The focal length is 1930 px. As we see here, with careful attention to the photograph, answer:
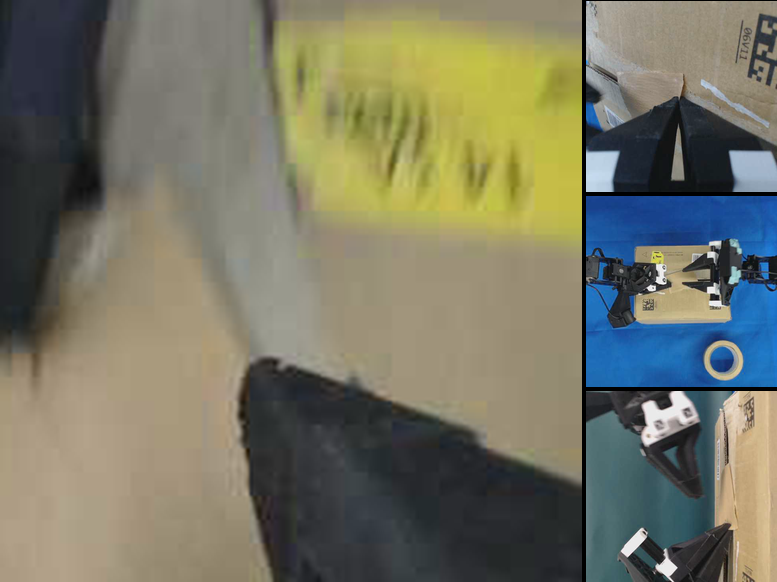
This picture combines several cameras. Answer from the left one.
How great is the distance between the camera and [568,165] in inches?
10.31

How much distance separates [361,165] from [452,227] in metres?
0.014

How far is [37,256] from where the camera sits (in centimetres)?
21.4

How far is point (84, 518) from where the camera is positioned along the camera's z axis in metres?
0.213

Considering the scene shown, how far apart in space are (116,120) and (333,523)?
0.421ft

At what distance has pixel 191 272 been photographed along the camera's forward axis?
0.763 feet

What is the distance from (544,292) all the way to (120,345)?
0.057m

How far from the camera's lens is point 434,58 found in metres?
0.268

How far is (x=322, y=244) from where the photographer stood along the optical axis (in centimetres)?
24.3

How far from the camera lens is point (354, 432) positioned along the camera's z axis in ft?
0.419

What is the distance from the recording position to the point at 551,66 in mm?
272

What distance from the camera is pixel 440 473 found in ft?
0.378

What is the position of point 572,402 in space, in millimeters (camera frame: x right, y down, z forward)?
(34, 14, 239)

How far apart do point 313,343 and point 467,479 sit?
0.120 m

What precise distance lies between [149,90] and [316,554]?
0.127 m

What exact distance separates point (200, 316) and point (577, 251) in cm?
5.4

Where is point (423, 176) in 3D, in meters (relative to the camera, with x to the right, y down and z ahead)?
(0.017, -0.015, 0.254)

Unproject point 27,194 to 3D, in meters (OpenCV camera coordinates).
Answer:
(-0.029, -0.011, 0.209)
